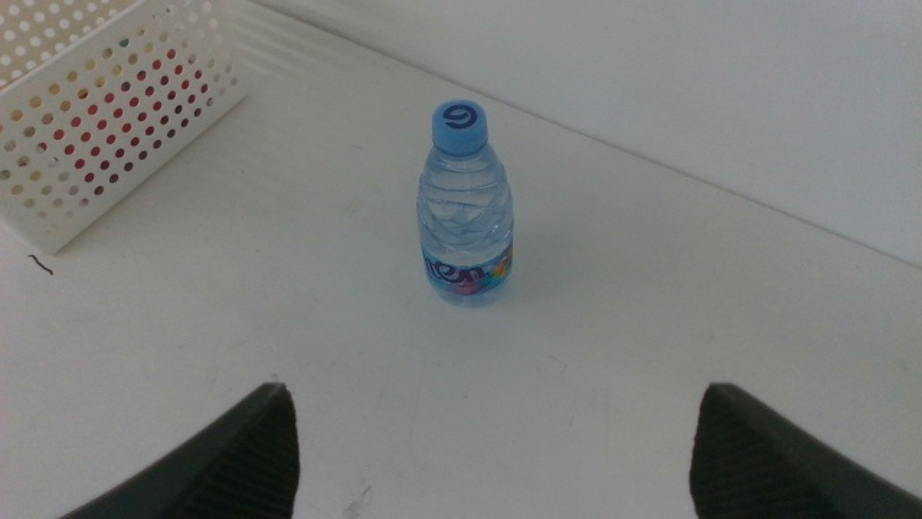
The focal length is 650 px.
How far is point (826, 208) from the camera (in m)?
0.50
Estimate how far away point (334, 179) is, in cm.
56.0
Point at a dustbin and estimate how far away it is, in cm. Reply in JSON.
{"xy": [100, 117], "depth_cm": 48.7}
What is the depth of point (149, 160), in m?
0.55
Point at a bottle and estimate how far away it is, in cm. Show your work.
Position in the image: (467, 209)
Endpoints: (417, 201), (512, 201)
Span in pixels = 512 - 417 = 95 px
Physical span ≈ 6.0 cm
Distance = focal length · physical span / span in pixels = 650 · 6.0 / 95 = 41.1 cm
